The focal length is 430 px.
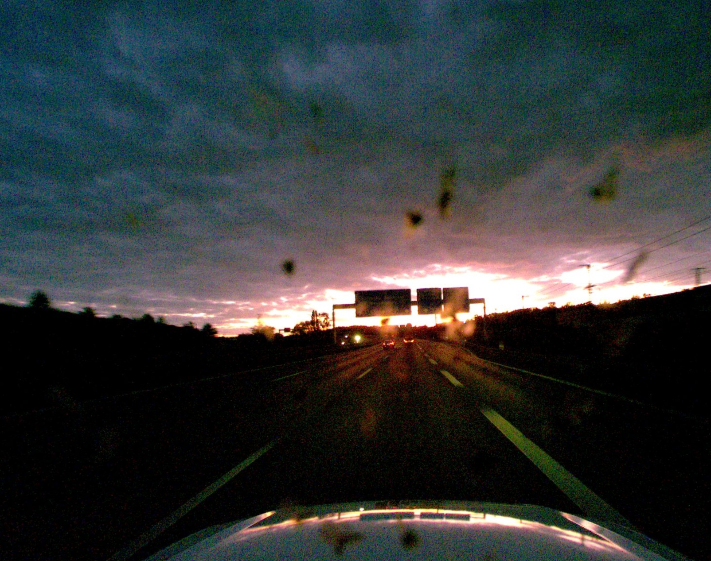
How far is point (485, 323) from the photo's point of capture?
2626 inches

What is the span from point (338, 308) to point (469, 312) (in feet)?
69.0

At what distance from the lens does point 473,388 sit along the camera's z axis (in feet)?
42.0

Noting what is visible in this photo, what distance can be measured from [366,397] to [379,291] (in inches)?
2277

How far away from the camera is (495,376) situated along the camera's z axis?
1631 cm

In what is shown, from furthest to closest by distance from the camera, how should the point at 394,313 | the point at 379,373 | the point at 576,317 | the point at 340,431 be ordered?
the point at 394,313, the point at 576,317, the point at 379,373, the point at 340,431

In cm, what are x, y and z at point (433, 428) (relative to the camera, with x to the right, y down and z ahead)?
(135, 252, 711)

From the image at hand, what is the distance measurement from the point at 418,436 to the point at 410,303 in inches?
2448

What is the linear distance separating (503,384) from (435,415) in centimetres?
616

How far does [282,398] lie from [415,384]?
475 centimetres

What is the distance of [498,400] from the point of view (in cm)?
1011

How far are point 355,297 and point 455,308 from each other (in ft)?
52.7

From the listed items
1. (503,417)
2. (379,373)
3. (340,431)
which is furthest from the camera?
(379,373)

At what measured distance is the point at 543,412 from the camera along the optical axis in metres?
8.08

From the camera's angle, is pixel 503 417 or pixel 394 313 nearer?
pixel 503 417

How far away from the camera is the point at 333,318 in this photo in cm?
6967

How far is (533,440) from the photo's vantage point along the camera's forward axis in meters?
5.93

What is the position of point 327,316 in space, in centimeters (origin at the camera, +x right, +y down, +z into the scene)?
(-427, 574, 6892)

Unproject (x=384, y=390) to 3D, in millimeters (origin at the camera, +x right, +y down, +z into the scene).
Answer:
(903, 3391, 13161)

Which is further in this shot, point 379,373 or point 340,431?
point 379,373

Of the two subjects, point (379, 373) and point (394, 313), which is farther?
point (394, 313)

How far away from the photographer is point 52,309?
61.7m

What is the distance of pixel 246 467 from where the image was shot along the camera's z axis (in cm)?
530
